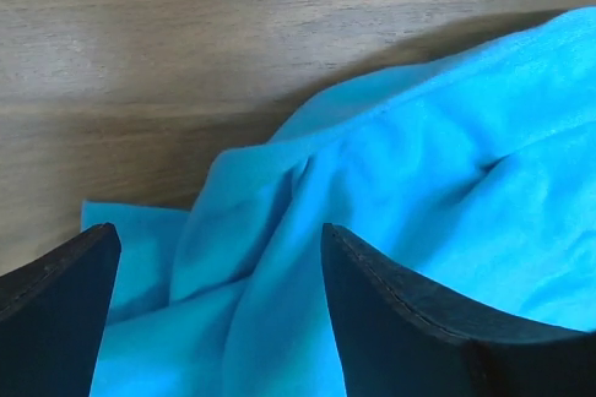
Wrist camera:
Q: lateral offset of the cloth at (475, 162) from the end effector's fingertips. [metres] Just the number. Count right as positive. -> +0.099
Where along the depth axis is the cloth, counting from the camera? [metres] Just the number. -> 0.187
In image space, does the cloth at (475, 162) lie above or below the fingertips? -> above
